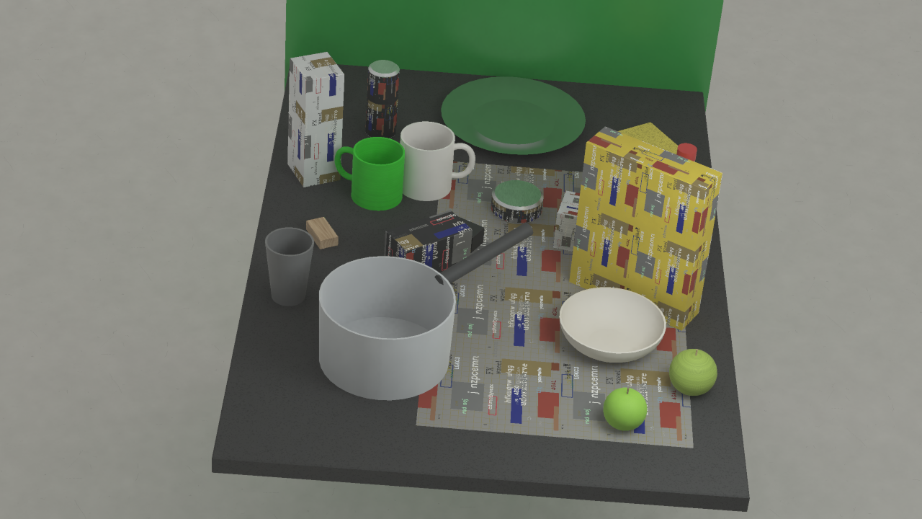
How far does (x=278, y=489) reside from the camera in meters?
3.895

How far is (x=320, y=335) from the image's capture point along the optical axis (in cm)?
300.8

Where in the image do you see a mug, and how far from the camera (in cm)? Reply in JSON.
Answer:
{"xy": [431, 160], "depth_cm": 335.5}

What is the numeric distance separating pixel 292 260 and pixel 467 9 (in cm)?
77.2

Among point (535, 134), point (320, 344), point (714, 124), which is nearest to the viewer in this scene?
point (320, 344)

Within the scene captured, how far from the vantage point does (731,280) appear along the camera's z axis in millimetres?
4530

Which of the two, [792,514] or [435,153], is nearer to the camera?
[435,153]

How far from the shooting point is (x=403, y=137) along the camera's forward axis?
339.2cm

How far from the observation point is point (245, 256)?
4482mm

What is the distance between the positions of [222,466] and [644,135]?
106.2cm

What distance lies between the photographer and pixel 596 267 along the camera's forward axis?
3201 millimetres

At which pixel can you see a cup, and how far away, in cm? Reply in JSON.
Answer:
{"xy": [289, 264], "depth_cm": 309.1}

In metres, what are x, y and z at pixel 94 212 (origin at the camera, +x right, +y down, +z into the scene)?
(-0.816, -0.105, 4.577)

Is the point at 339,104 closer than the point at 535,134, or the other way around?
the point at 339,104

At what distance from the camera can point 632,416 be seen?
115.42 inches

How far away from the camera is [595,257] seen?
3.192m

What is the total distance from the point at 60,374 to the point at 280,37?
1.421m

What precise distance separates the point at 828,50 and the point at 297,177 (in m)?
2.344

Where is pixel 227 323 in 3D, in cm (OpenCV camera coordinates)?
(-48.6, 13.3, 429.0)
